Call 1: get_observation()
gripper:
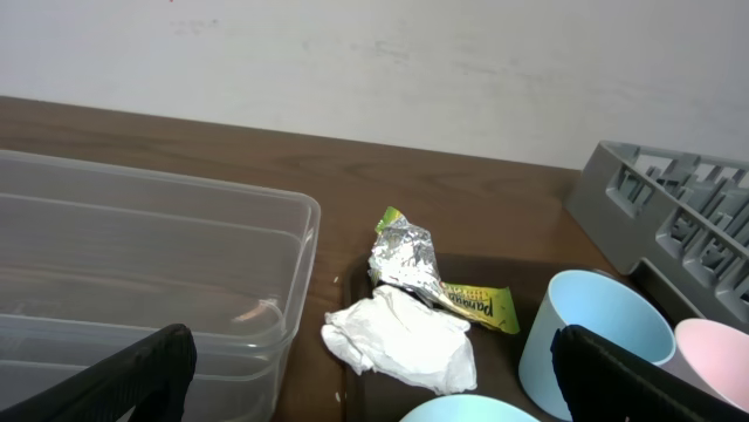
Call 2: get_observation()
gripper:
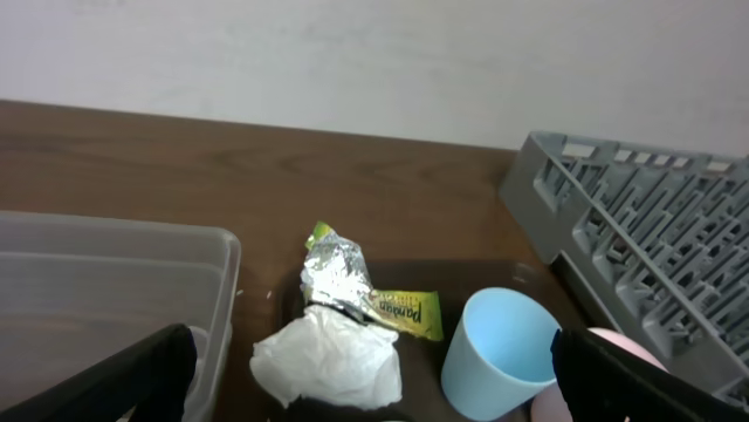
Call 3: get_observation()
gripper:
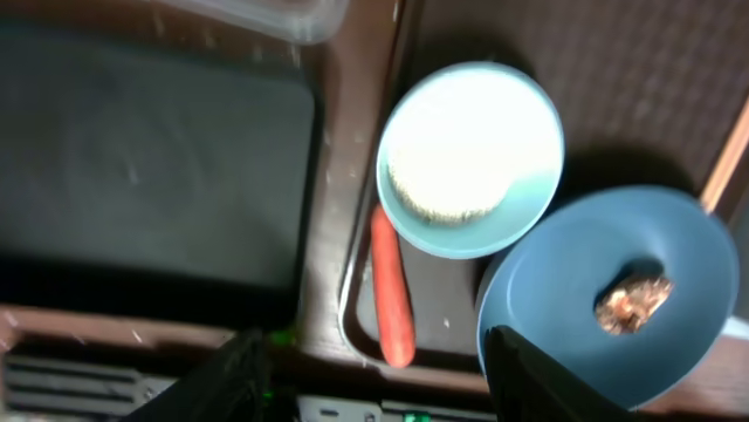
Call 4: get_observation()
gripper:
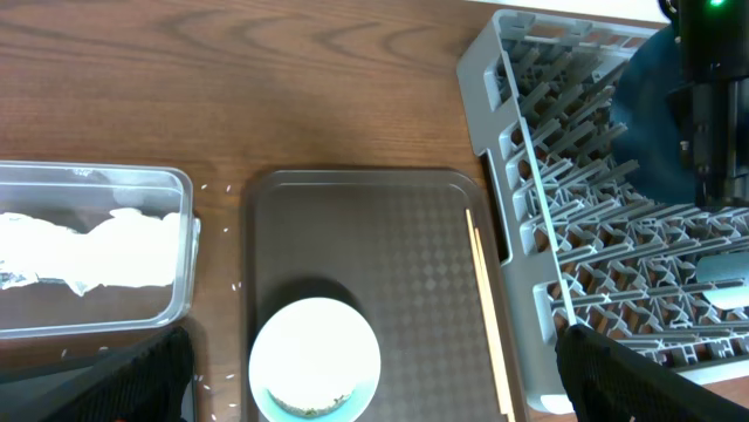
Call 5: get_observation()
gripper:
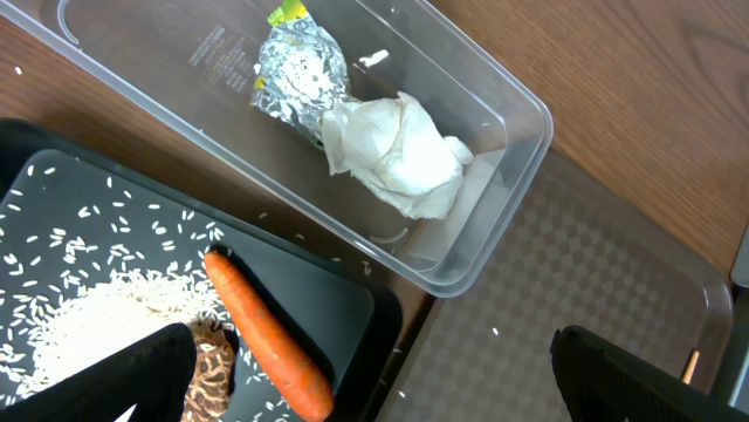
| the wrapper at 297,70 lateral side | Left |
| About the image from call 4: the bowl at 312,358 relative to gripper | Left 64 mm / down 227 mm / forward 204 mm |
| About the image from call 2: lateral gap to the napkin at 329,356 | Left 36 mm |
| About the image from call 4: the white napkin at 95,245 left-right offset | Left 262 mm |
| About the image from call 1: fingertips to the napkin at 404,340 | 192 mm |
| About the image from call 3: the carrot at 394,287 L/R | Right |
